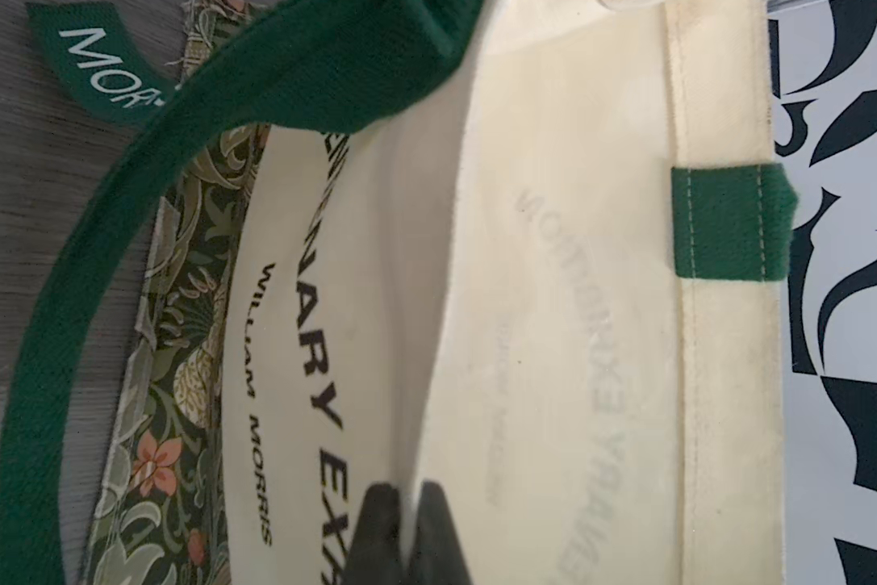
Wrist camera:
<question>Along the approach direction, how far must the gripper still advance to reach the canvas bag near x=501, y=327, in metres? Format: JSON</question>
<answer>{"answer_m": 0.118}</answer>
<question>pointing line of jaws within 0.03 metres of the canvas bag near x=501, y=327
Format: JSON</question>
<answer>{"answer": false}</answer>
